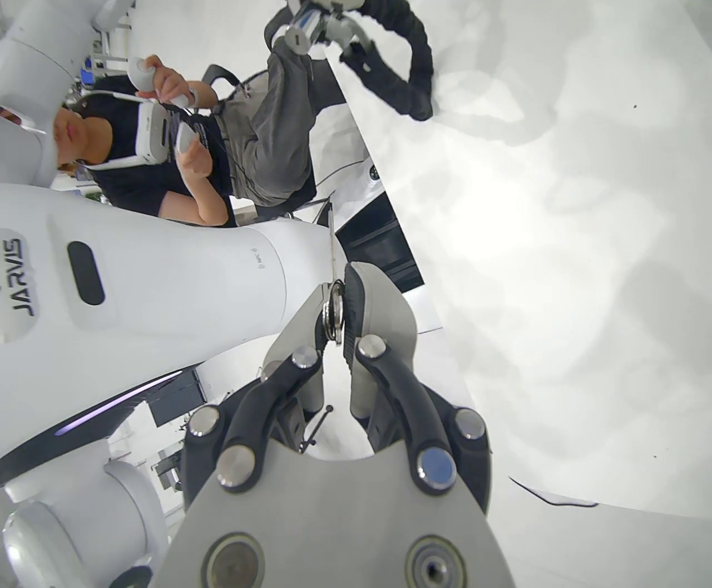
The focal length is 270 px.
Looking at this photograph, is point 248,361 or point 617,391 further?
point 248,361

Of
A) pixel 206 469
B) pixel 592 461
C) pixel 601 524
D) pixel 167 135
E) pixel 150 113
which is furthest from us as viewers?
pixel 601 524

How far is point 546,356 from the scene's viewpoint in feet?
1.114

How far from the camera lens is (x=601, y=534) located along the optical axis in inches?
34.76

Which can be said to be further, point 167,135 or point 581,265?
point 167,135

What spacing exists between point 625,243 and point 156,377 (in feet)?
1.764

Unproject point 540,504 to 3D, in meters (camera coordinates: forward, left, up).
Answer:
(1.056, -0.857, -0.948)

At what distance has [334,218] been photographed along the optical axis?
39.54 inches

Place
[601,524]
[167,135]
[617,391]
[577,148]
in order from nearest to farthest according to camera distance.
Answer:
[577,148] < [617,391] < [167,135] < [601,524]

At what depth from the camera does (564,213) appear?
28.7 cm

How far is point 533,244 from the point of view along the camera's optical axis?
1.049ft

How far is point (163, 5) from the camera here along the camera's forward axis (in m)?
2.594

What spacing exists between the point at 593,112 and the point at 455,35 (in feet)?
0.648

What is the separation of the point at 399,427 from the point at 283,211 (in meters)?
1.088

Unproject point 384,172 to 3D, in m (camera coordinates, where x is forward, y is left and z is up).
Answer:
(0.460, -0.069, 0.198)

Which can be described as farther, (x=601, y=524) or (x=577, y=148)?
(x=601, y=524)

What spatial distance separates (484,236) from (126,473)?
0.525 metres

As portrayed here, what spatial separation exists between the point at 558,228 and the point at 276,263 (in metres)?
0.408

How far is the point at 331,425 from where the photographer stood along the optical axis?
2.301 m

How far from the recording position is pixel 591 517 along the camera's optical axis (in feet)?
2.963

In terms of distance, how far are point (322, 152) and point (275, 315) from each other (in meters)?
1.168

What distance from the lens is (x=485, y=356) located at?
0.407 m

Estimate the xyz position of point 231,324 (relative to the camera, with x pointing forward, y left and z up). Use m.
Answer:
(0.403, 0.173, -0.059)
